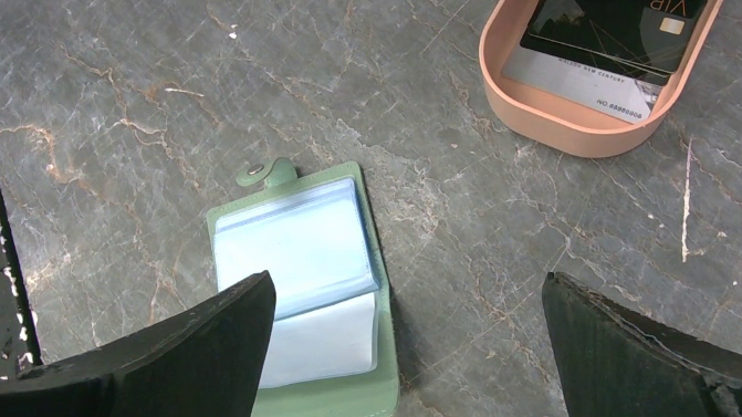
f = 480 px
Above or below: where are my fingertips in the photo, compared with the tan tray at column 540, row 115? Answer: The fingertips appear below the tan tray at column 540, row 115 in the photo.
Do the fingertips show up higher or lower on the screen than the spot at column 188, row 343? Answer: In the picture, the fingertips appear higher than the spot at column 188, row 343.
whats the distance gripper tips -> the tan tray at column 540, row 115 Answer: 13.3 cm from the fingertips.
